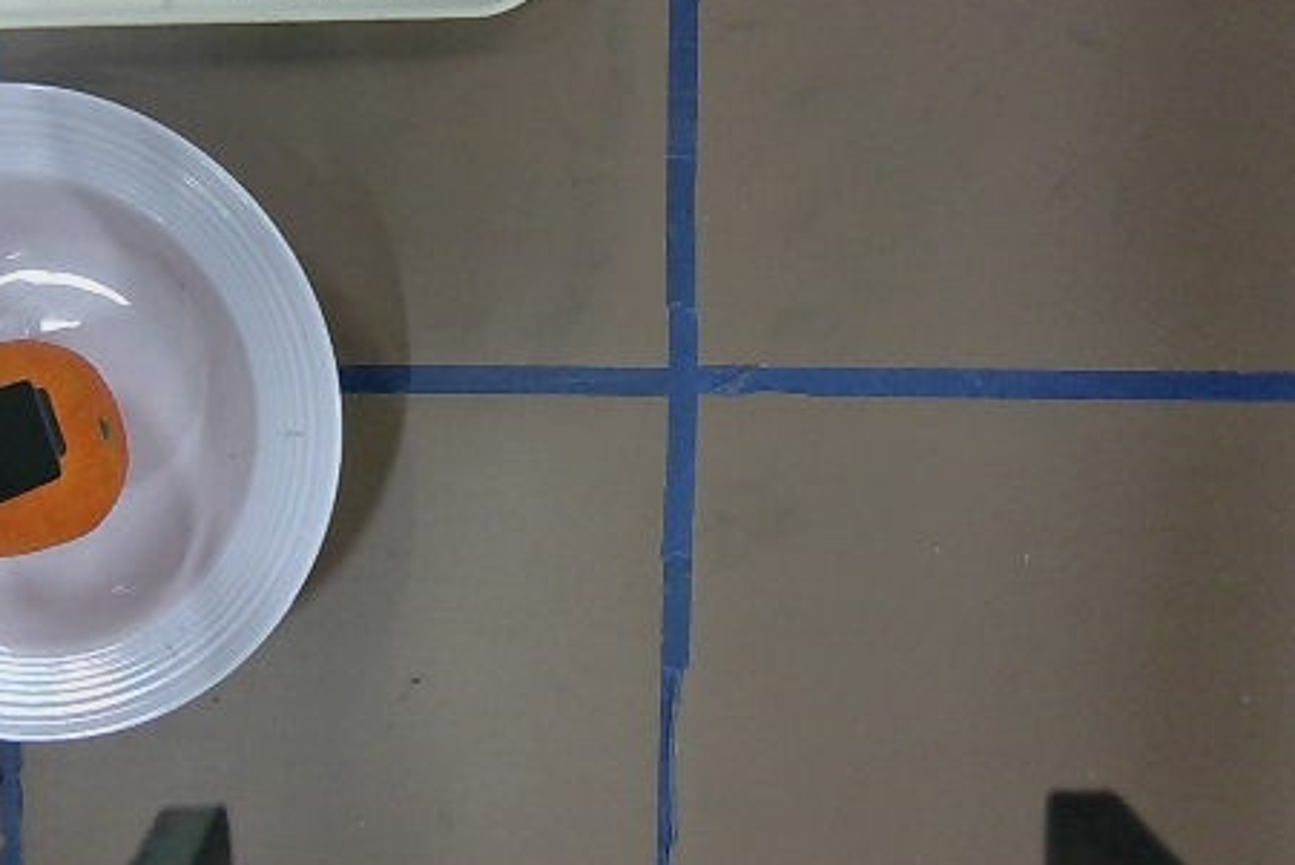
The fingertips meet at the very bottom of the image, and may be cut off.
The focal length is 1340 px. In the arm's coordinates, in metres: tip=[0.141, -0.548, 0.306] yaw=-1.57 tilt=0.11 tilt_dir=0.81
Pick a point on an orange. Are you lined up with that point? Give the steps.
Orange: pixel (70, 507)
Going straight down, the gripper lands at: (637, 479)
Error right in the picture ≈ -0.179 m
Error up in the picture ≈ 0.001 m
Picture right, in the arm's axes = (cos(yaw), sin(yaw)) = (cos(-1.57), sin(-1.57)) = (0.001, -1.000)
Picture up, in the arm's axes = (-sin(yaw), cos(yaw)) = (1.000, 0.001)
Move = error right × picture right + error up × picture up = -0.179 × (0.001, -1.000) + 0.001 × (1.000, 0.001) = (0.001, 0.179) m
Target = tip + move = (0.141, -0.548) + (0.001, 0.179) = (0.142, -0.369) m
Length of the move = √(0.001² + 0.179²) = 0.179 m
Lined up (within 0.02 m)? 0.179 ≥ 0.02, so no
